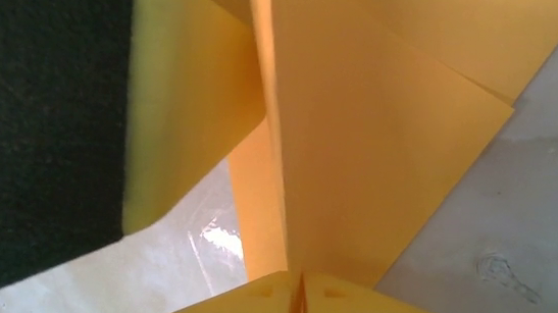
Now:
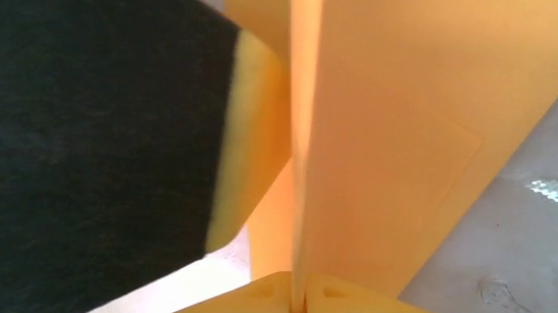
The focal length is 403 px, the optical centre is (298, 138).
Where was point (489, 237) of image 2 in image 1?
[487, 206]
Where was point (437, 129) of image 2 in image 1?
[429, 86]
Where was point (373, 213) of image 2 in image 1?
[359, 180]
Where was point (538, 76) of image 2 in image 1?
[547, 21]
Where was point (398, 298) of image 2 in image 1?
[386, 272]
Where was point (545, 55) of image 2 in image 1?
out of view
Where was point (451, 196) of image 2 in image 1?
[445, 161]
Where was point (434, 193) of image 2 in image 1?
[425, 157]
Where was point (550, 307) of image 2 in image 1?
[555, 286]
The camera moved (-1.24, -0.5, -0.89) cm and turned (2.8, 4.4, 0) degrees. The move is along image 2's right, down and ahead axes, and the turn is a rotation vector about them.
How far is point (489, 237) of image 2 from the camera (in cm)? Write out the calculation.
Same point in image 1: (487, 206)
Lens distortion: small
Without the rotation = (487, 206) rotated by (-2.8, -4.4, 0) degrees = (452, 224)
Shift in x = 452 - 489 = -37 px
Pixels from centre = 452 - 298 = 154 px
Depth = (focal length · move right - pixels from centre · move ahead) / shift = (403 · (-1.24) - 154 · (-0.89)) / (-37) = (-499.72 - (-137.06)) / (-37) = -362.66 / (-37) = 9.8 cm
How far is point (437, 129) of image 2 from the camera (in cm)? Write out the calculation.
Same point in image 1: (429, 86)
Lens distortion: small
Without the rotation = (429, 86) rotated by (-2.8, -4.4, 0) degrees = (395, 107)
Shift in x = 395 - 437 = -42 px
Pixels from centre = 395 - 298 = 97 px
Depth = (focal length · move right - pixels from centre · move ahead) / shift = (403 · (-1.24) - 97 · (-0.89)) / (-42) = (-499.72 - (-86.33)) / (-42) = -413.39 / (-42) = 9.8 cm
